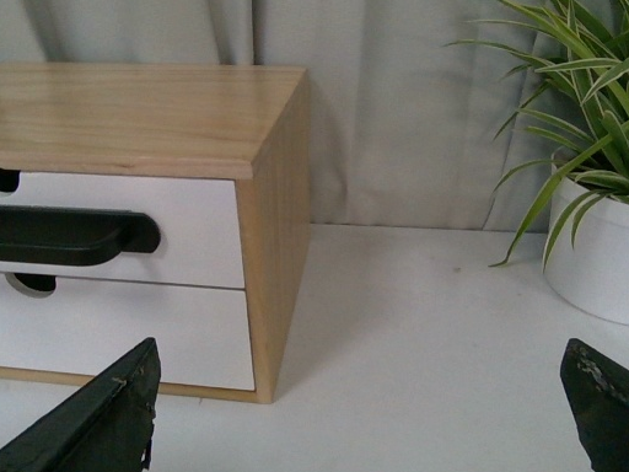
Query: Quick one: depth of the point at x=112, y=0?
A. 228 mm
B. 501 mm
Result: B
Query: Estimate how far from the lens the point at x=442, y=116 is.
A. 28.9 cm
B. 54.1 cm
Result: B
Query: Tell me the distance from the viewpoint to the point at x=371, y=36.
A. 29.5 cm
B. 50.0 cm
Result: B
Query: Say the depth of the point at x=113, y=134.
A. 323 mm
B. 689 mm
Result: A
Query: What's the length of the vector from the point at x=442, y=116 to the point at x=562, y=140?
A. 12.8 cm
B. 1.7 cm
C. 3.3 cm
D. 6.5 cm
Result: A
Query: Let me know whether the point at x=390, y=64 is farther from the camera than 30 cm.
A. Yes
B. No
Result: A
